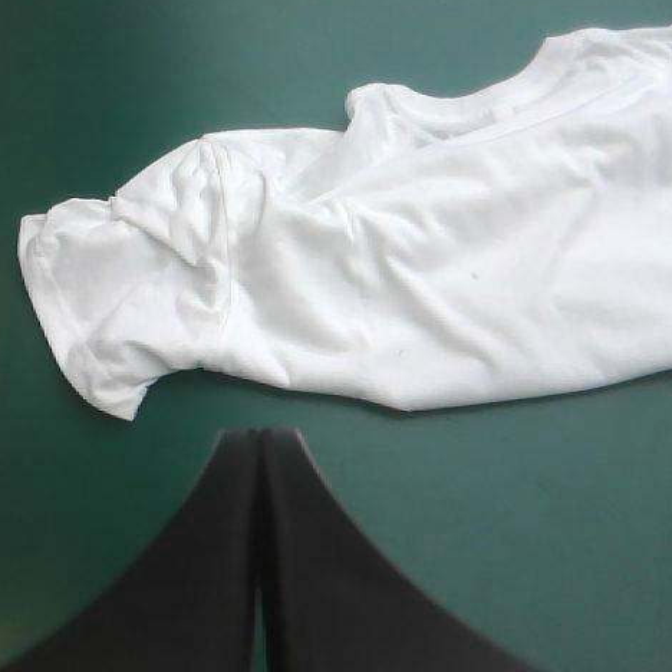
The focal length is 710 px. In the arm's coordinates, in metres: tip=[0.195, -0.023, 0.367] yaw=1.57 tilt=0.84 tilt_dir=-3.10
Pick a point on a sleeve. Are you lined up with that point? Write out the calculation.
Sleeve: pixel (127, 273)
Spot straight below the gripper: (290, 605)
Offset right in the image ≈ -0.102 m
Offset up in the image ≈ 0.209 m
Image right, in the arm's axes = (cos(yaw), sin(yaw)) = (cos(1.57), sin(1.57)) = (0.001, 1.000)
Image up, in the arm's axes = (-sin(yaw), cos(yaw)) = (-1.000, 0.001)
Move = offset right · image right + offset up · image up = -0.102 · (0.001, 1.000) + 0.209 · (-1.000, 0.001) = (-0.209, -0.102) m
New position = tip + move = (0.195, -0.023) + (-0.209, -0.102) = (-0.014, -0.125) m
Length of the move = √((-0.209)² + (-0.102)²) = 0.233 m
Lined up (within 0.02 m)? 0.233 ≥ 0.02, so no
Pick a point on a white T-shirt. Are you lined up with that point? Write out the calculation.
White T-shirt: pixel (510, 240)
Spot straight below the gripper: (290, 605)
Offset right in the image ≈ 0.155 m
Offset up in the image ≈ 0.217 m
Image right, in the arm's axes = (cos(yaw), sin(yaw)) = (cos(1.57), sin(1.57)) = (0.001, 1.000)
Image up, in the arm's axes = (-sin(yaw), cos(yaw)) = (-1.000, 0.001)
Move = offset right · image right + offset up · image up = 0.155 · (0.001, 1.000) + 0.217 · (-1.000, 0.001) = (-0.217, 0.155) m
New position = tip + move = (0.195, -0.023) + (-0.217, 0.155) = (-0.022, 0.132) m
Length of the move = √((-0.217)² + 0.155²) = 0.267 m
Lined up (within 0.02 m)? 0.267 ≥ 0.02, so no
